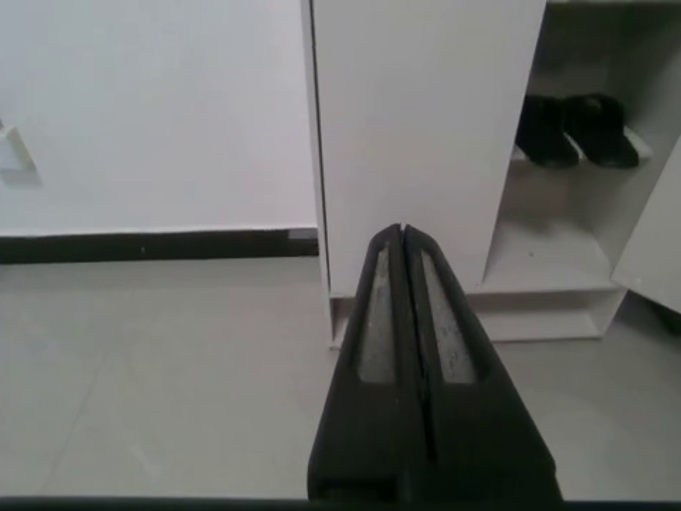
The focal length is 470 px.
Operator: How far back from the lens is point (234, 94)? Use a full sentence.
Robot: From where the picture was taken, point (234, 94) is about 79.2 cm away.
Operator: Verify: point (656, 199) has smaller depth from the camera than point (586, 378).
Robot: yes
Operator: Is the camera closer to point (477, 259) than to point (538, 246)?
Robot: yes
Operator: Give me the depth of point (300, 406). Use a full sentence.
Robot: From the viewpoint of this photo, point (300, 406) is 75.2 cm away.
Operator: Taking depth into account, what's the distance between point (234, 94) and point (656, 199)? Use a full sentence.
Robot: The straight-line distance between point (234, 94) and point (656, 199) is 67.0 cm.
